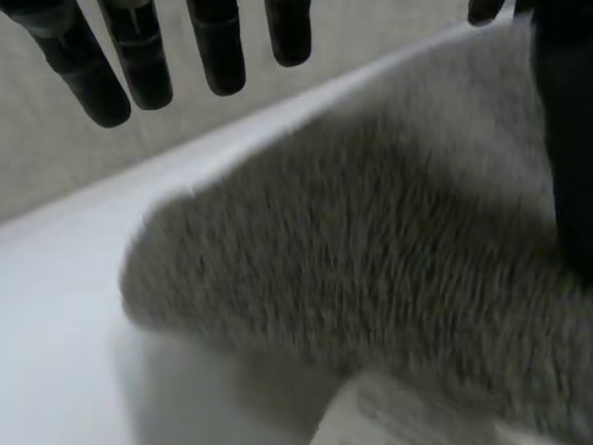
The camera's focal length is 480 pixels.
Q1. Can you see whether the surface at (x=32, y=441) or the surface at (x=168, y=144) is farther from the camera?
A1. surface at (x=168, y=144)

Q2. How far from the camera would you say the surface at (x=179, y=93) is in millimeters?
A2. 656

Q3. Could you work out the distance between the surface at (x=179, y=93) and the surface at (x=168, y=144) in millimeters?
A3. 69

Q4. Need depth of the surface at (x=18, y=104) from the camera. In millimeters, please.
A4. 574

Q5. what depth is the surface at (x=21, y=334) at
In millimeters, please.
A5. 386

